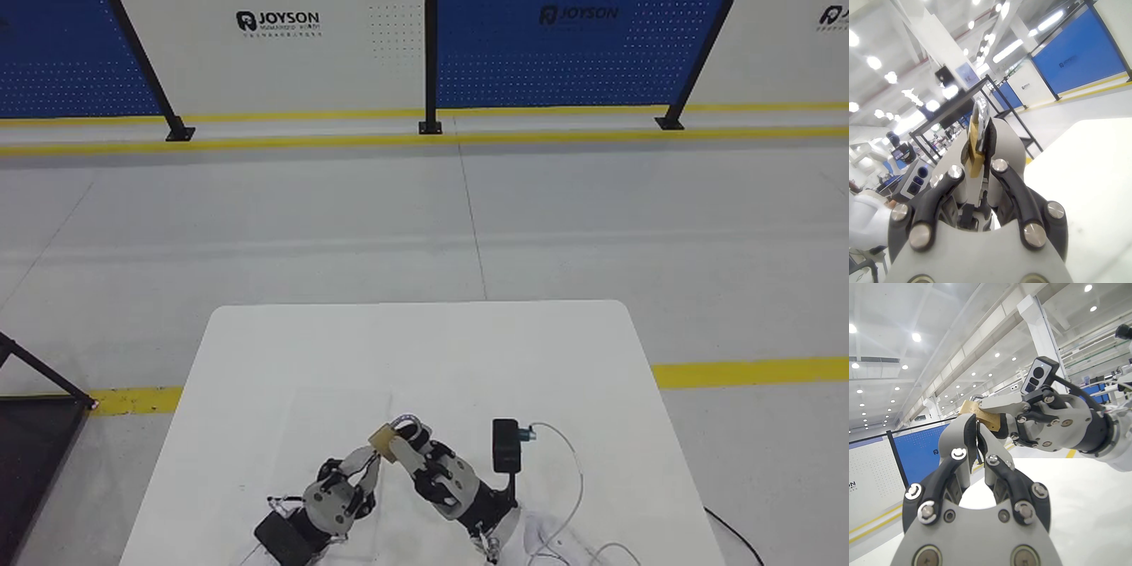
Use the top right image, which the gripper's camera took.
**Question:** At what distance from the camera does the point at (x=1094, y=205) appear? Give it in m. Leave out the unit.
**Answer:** 0.330

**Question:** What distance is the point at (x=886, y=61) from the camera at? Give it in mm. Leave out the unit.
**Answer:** 4651

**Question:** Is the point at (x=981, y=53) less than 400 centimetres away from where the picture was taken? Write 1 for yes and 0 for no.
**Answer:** 0

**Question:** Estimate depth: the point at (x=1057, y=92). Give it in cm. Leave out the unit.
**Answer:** 279.4

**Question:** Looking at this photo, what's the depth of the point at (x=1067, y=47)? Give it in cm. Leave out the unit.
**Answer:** 208.0

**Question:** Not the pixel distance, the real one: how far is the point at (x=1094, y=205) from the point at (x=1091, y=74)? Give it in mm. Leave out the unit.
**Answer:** 2451

